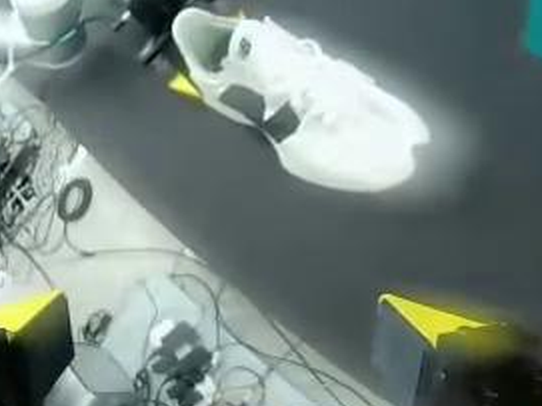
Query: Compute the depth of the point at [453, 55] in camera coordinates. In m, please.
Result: 0.408 metres
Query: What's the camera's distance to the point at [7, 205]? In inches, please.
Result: 69.4 inches
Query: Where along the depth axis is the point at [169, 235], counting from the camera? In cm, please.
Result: 140.3 centimetres
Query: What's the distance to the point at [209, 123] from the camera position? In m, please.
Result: 0.500 metres
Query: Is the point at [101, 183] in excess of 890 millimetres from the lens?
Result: yes
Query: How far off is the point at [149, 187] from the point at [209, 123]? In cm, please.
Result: 10.7 centimetres
